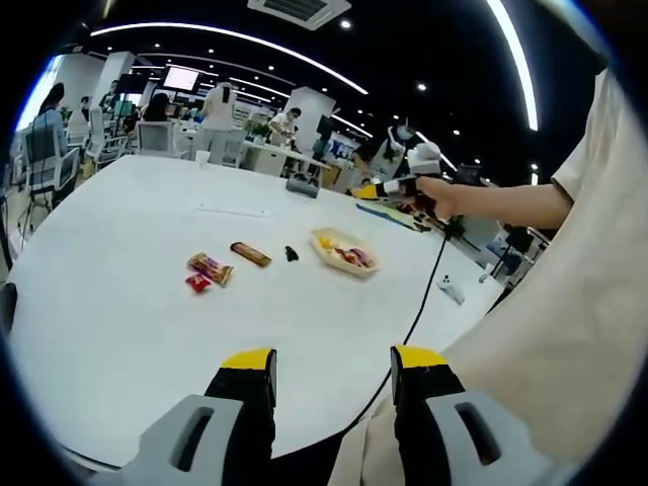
> Is the point at (386, 324) less than 0.23 m away from where the picture was taken?
no
> The point at (390, 325) further away than the point at (221, 265)?
yes
> What's the camera depth reading for the point at (342, 301) (metres)?
0.423 m
> Work out how far the point at (321, 195) is from the camera's viewpoint. In metres, please.
1.163 m
> Judging from the image, how far is the point at (390, 325) from the point at (321, 195) (metres)?
0.893 m
> Give the depth of the point at (185, 358) relative to the camera. In metres, please.
0.188 m
> I need the actual distance from the point at (221, 265) to the point at (386, 324), not the on-screen one. In metres, please.
0.332 m
> What depth does the camera see the point at (221, 311) at (metres)?
0.278 m
